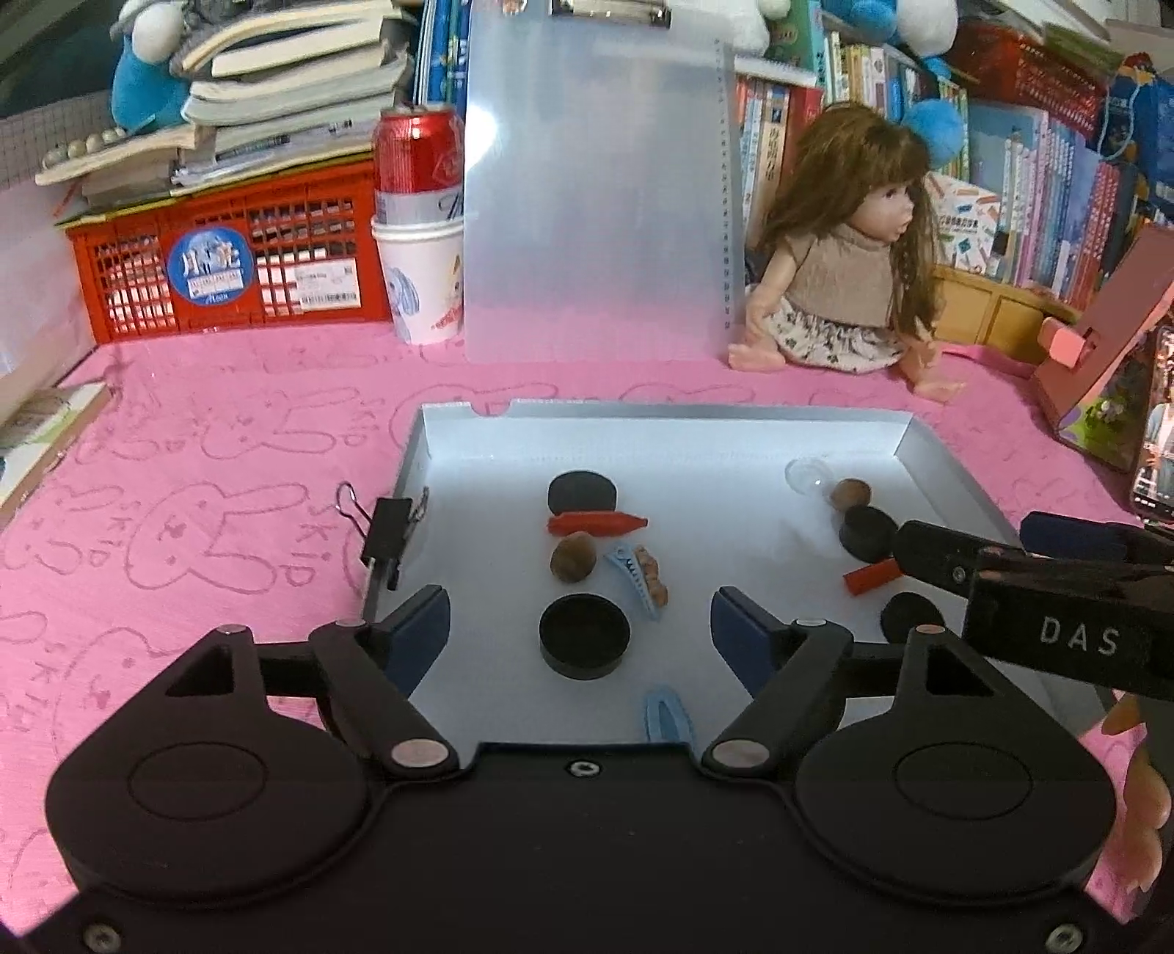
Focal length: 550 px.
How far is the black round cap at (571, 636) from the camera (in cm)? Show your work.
Physical size ≈ 3.4 cm
Opposite edges: (540, 636), (629, 636)
Apparent size = 629 − 540 = 89 px
Distance = focal length × physical size / apparent size = 550 × 3.4 / 89 = 21.0 cm
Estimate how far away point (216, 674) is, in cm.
7.5
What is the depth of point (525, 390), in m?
0.37
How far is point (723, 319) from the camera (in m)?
0.42
